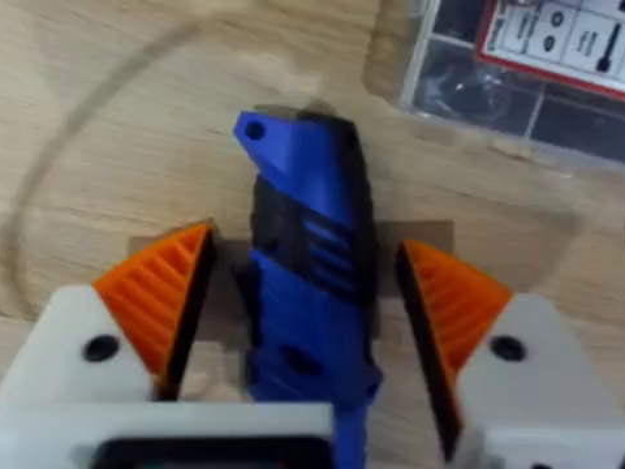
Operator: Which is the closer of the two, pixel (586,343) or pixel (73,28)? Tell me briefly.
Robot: Pixel (73,28) sits closer.
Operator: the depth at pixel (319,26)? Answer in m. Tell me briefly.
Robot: Roughly 0.180 m from the viewpoint.
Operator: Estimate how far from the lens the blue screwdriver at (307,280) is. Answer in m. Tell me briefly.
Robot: The camera is 0.169 m from the blue screwdriver at (307,280).
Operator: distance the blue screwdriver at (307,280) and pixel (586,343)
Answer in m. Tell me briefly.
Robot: Roughly 0.148 m in a straight line.
